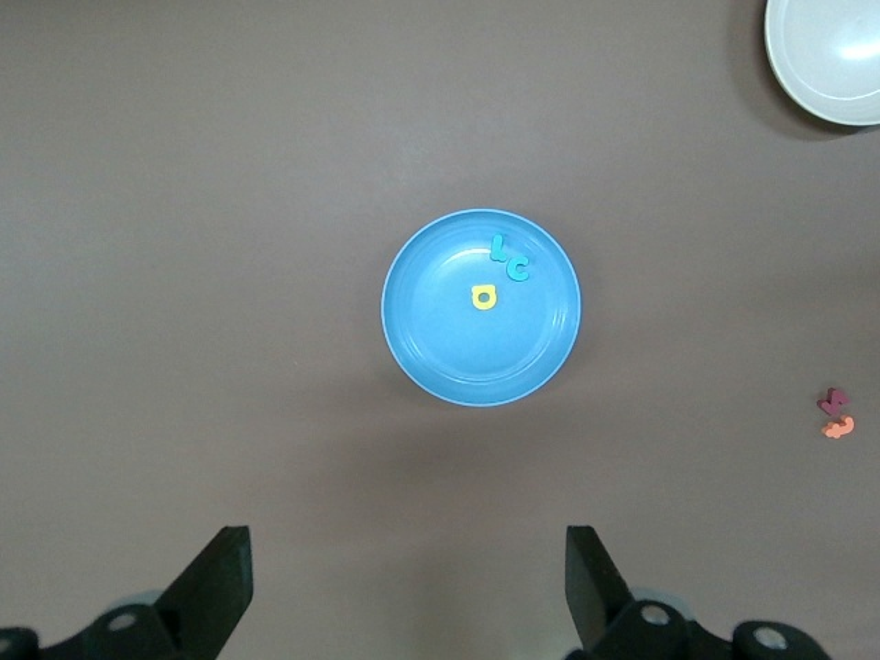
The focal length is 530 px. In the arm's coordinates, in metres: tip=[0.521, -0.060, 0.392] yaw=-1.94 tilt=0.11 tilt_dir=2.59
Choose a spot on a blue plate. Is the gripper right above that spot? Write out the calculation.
Blue plate: at (440, 347)
Where the gripper would land: (441, 320)
Gap right in the image ≈ -0.002 m
Gap up in the image ≈ -0.028 m
Image right, in the arm's axes = (cos(yaw), sin(yaw)) = (cos(-1.94), sin(-1.94)) = (-0.361, -0.933)
Image up, in the arm's axes = (-sin(yaw), cos(yaw)) = (0.933, -0.361)
Move = gap right * image right + gap up * image up = -0.002 * (-0.361, -0.933) + (-0.028) * (0.933, -0.361) = (-0.025, 0.012) m
New position = tip + move = (0.521, -0.060) + (-0.025, 0.012) = (0.496, -0.048) m
Distance to move = sqrt((-0.025)^2 + 0.012^2) = 0.028 m
Lined up (within 0.02 m)? 0.028 >= 0.02, so no
